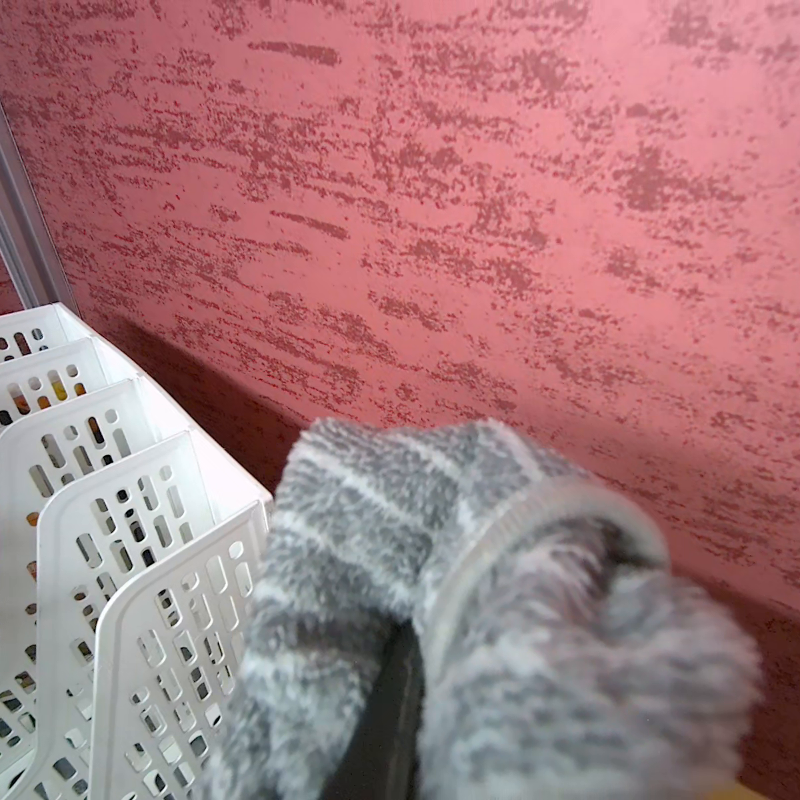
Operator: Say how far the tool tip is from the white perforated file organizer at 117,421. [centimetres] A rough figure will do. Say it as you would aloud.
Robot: thirty-three centimetres
